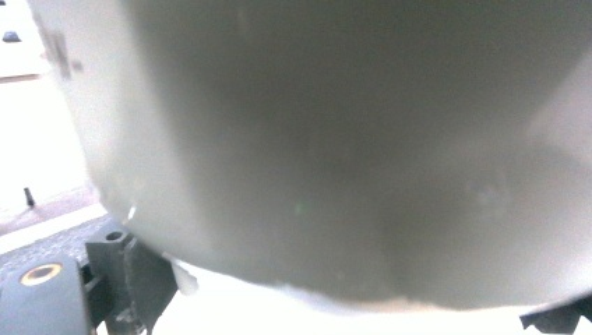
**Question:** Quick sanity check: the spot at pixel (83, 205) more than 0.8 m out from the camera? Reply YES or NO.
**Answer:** YES

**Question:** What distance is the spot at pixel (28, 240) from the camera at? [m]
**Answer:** In this image, the depth of the spot at pixel (28, 240) is roughly 1.3 m.

